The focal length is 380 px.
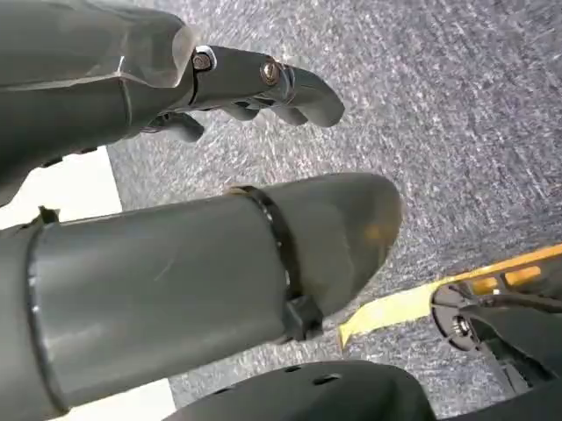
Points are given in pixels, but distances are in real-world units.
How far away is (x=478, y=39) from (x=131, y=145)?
0.828 metres

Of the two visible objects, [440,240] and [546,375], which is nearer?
[546,375]

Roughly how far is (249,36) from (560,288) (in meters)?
0.629

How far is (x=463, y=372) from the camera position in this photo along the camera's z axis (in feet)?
1.770

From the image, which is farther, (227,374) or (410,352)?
(227,374)

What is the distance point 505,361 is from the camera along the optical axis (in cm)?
26.7

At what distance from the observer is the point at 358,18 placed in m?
0.588

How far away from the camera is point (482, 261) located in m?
0.512

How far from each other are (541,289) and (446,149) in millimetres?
205

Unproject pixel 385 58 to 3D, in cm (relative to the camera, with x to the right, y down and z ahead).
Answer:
(15.3, -22.5, 56.7)

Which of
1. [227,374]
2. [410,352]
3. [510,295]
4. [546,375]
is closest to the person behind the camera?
[546,375]

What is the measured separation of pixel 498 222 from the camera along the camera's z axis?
498 millimetres

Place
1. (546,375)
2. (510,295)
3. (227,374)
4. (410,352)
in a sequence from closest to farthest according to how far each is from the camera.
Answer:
1. (546,375)
2. (510,295)
3. (410,352)
4. (227,374)

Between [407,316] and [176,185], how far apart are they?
58.2 cm

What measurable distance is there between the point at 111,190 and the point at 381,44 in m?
0.827

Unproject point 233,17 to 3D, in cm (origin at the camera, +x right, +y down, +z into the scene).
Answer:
(-9.6, -38.5, 74.0)

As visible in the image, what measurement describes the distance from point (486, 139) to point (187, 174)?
603mm

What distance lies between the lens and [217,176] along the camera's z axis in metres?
0.804

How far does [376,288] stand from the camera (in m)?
0.609

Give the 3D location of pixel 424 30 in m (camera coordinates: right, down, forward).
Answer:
(0.196, -0.249, 0.532)

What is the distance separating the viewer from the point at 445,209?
0.534 metres

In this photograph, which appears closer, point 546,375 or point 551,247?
point 546,375

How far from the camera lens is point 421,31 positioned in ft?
1.753
